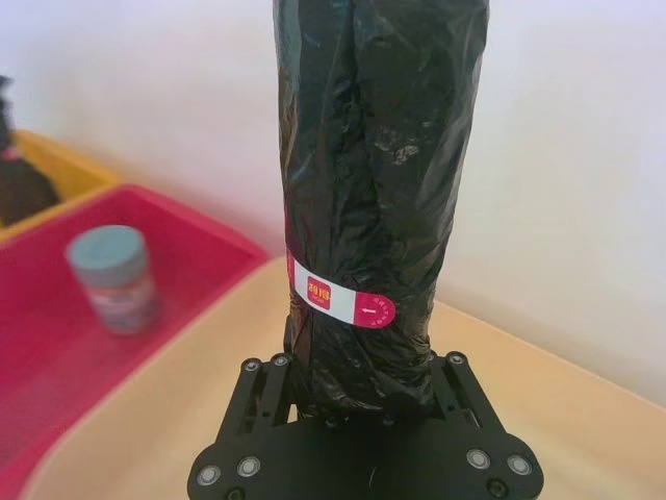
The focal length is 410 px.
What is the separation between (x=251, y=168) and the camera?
1.155 ft

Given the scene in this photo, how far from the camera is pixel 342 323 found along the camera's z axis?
106 mm

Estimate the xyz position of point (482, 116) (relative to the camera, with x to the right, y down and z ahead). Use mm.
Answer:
(81, -73, 224)

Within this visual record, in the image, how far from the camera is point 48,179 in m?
0.41

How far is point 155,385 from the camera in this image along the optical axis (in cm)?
24.3

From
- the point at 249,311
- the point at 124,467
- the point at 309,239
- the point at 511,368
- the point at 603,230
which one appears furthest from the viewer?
the point at 249,311

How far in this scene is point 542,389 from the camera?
0.878 ft

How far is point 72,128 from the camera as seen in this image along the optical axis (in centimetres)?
48.8

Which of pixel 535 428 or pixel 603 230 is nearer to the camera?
pixel 603 230

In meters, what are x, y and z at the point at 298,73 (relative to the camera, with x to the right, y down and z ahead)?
(-0.007, -0.036, 0.082)

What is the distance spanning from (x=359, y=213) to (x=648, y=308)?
0.733 feet

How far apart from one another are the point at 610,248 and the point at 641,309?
0.04 meters

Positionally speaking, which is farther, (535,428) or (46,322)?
(46,322)

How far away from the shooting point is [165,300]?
0.36 meters

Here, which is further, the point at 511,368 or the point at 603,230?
the point at 511,368

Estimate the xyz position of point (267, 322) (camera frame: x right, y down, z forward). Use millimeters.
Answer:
(-54, 59, 329)

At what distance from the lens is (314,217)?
0.313 feet

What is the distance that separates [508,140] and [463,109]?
0.527 feet

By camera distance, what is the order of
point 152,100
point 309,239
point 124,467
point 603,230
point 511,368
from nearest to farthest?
point 309,239, point 603,230, point 124,467, point 511,368, point 152,100

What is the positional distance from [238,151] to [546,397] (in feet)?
0.98

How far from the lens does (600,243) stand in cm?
22.3

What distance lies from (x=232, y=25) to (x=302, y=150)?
246mm
